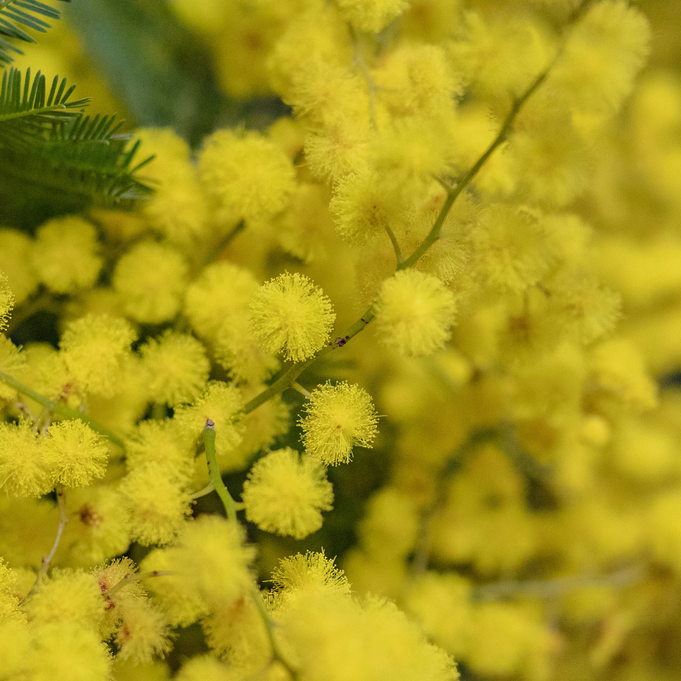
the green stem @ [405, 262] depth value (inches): 3.0
